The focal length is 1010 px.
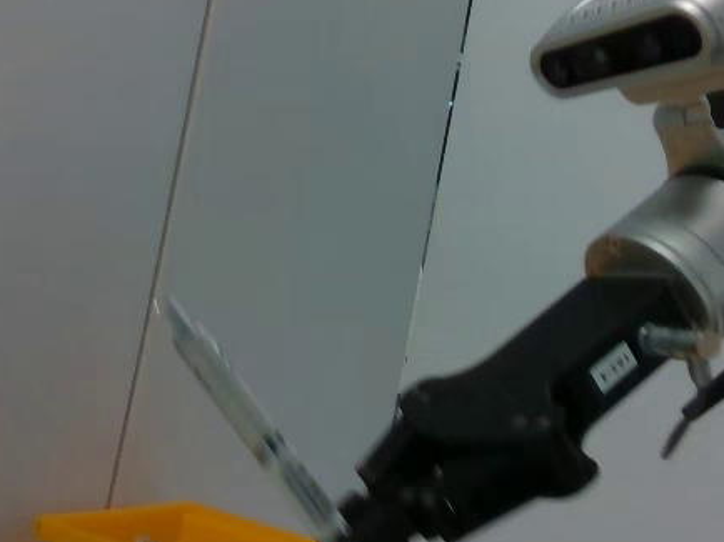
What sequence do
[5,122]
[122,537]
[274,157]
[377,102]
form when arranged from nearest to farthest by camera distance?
[5,122]
[122,537]
[274,157]
[377,102]

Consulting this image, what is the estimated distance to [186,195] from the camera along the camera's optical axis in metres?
0.655

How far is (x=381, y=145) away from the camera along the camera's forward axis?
89.4 centimetres

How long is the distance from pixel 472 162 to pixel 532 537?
36.0 cm

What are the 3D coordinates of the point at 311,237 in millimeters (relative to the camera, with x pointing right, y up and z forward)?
(-41, 27, 809)

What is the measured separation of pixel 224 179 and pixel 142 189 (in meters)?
0.088

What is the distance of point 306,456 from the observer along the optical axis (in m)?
0.854

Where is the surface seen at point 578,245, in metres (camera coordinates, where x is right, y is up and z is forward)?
(0.203, 0.024, 0.974)

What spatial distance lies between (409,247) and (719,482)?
343 mm

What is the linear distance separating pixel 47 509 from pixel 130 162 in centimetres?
20.8

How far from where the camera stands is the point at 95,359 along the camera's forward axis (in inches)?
23.57

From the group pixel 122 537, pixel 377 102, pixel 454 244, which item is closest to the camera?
pixel 122 537

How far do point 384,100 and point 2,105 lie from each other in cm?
43.7

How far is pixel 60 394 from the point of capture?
57.6 centimetres

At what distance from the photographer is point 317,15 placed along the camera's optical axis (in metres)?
0.768

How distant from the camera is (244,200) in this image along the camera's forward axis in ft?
2.348

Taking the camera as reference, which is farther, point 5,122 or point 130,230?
point 130,230

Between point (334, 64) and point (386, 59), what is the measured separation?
9.1 centimetres

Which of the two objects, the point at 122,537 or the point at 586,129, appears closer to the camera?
the point at 122,537

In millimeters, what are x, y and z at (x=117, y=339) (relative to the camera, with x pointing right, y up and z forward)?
(-149, -42, 614)

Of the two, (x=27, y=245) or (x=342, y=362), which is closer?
(x=27, y=245)

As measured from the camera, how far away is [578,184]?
0.980 metres

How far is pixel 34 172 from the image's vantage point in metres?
0.532
